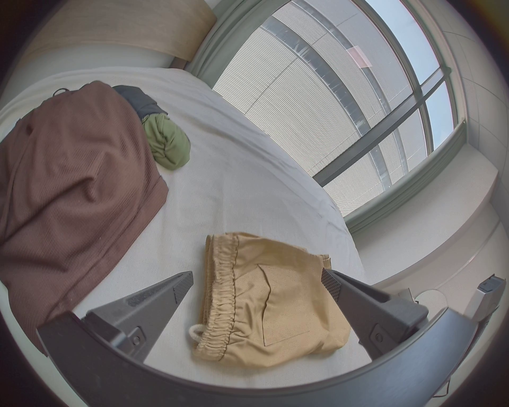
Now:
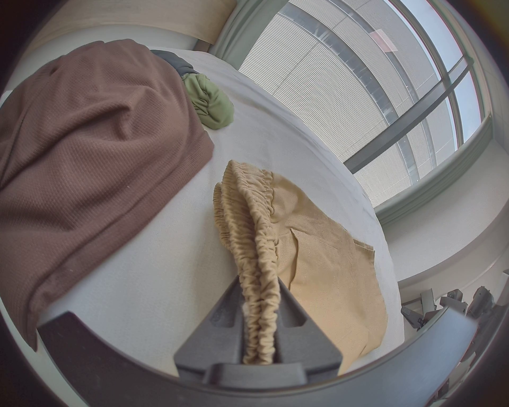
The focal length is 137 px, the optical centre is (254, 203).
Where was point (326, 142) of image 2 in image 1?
[297, 157]
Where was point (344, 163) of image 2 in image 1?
[315, 176]
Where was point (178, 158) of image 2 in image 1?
[135, 211]
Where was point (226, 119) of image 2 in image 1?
[182, 160]
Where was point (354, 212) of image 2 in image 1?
[315, 229]
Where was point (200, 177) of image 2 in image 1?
[154, 223]
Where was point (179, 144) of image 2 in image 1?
[135, 198]
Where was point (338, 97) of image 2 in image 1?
[309, 115]
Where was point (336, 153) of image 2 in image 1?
[307, 168]
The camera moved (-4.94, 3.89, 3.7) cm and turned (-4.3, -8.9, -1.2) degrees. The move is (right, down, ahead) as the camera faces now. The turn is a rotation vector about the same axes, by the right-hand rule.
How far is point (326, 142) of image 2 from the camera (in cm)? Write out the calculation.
Match in image 1: (297, 157)
Lens distortion: too large to triangulate
Estimated depth ≈ 114.9 cm
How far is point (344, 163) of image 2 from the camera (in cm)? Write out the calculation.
Match in image 1: (315, 176)
Lens distortion: too large to triangulate
Estimated depth ≈ 124.3 cm
